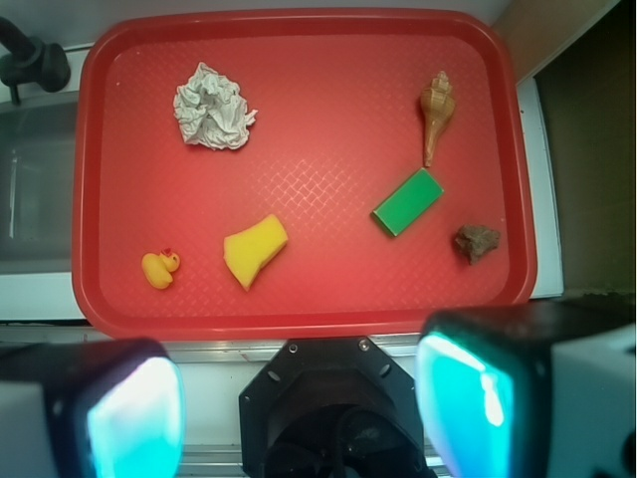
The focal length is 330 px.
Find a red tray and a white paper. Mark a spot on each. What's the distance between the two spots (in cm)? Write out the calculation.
Red tray: pixel (328, 298), depth ≈ 28.8 cm
White paper: pixel (211, 109), depth ≈ 28.6 cm
Offset in the image plane ≈ 19.6 cm
Depth offset = 28.8 - 28.6 = 0.2 cm
Distance = √(offset in the image plane² + depth offset²) = √(19.6² + 0.2²) = 19.6 cm
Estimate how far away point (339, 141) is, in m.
0.302
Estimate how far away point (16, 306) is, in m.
0.293
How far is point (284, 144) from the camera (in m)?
0.301
